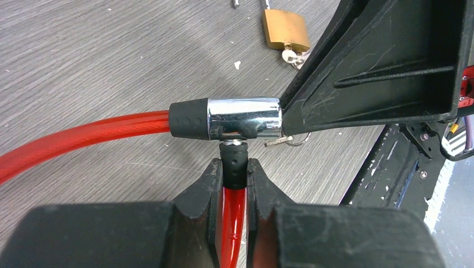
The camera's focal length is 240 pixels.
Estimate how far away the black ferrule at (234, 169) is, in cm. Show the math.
Real size ~ 2.4 cm
Edge pixels: (233, 145), (235, 189)
Size in pixels = sqrt((235 - 233)**2 + (189 - 145)**2) = 44 px
Distance from the camera = focal length * real size / size in pixels = 240 * 2.4 / 44 = 13.1 cm
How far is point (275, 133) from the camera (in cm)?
12.9
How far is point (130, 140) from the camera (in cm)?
20.0
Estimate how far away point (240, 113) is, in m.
0.124
